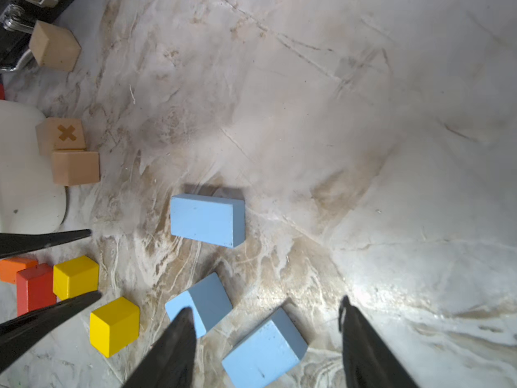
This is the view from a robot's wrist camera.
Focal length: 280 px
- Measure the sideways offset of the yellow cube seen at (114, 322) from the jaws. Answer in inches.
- 5.4 inches left or so.
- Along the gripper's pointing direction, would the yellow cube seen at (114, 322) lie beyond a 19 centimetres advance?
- nope
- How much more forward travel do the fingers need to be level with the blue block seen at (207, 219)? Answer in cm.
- About 9.7 centimetres.
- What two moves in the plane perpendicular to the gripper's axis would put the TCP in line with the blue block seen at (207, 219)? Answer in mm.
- It's 45 millimetres left and 33 millimetres down in the gripper's frame.
